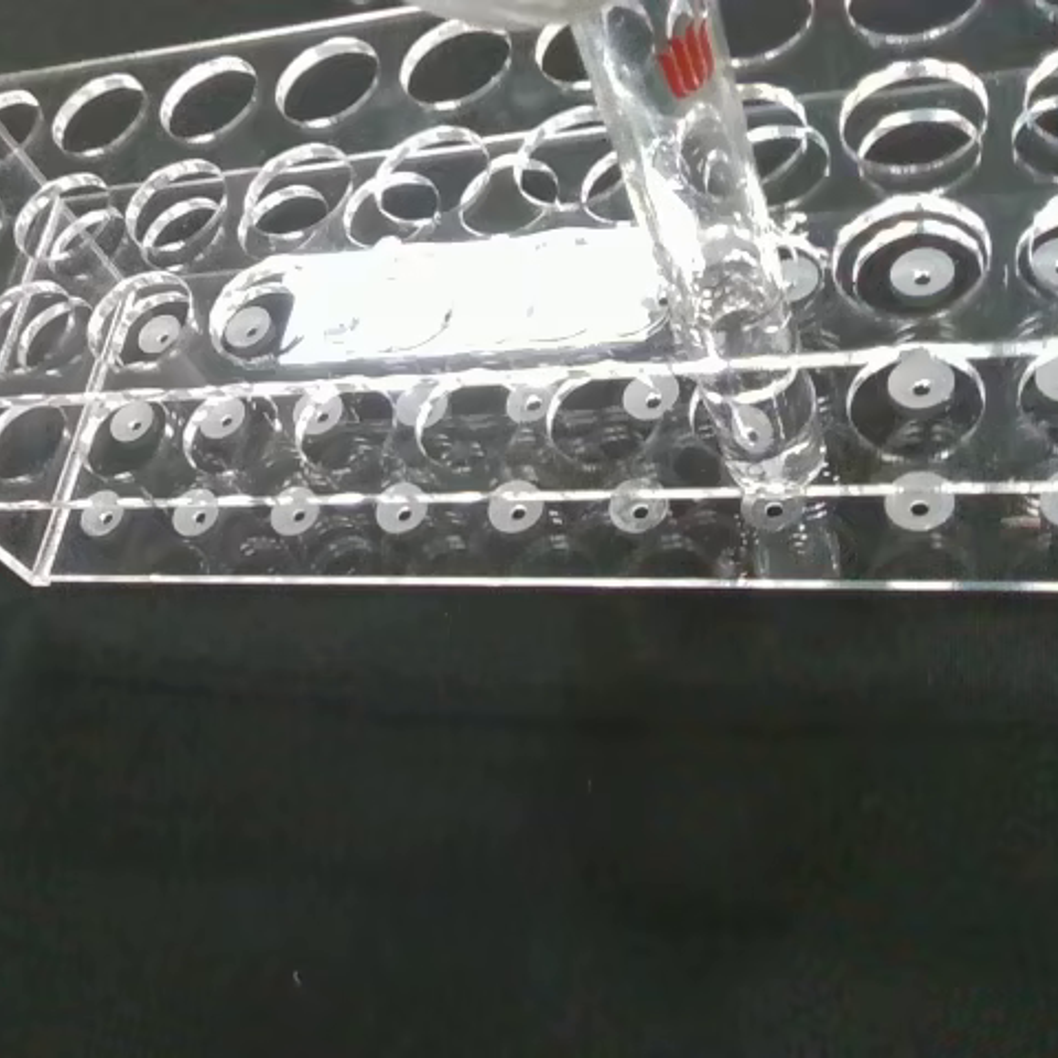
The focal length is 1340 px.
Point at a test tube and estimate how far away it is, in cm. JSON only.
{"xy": [655, 54], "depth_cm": 15.4}
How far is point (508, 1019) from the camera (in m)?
0.219
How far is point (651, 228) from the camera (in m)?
0.177
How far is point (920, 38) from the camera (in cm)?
20.2
